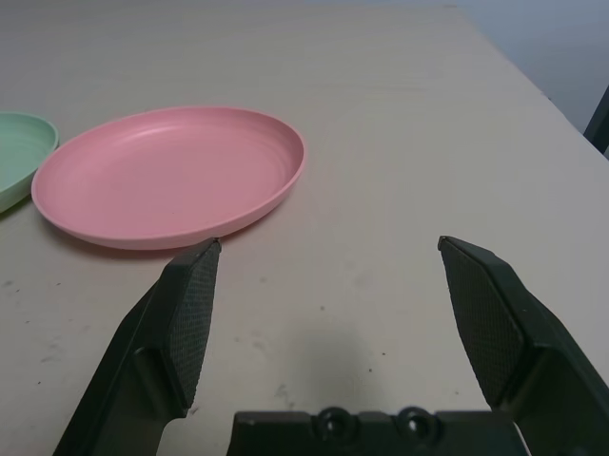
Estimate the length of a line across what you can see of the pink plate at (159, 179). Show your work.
Physical size ≈ 18.1 cm
Opposite edges: (37, 204), (304, 151)
Apparent size = √((304 − 37)² + (204 − 151)²) = 272 px
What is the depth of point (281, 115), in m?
0.378
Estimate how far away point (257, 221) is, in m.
0.255
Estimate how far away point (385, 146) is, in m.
0.332
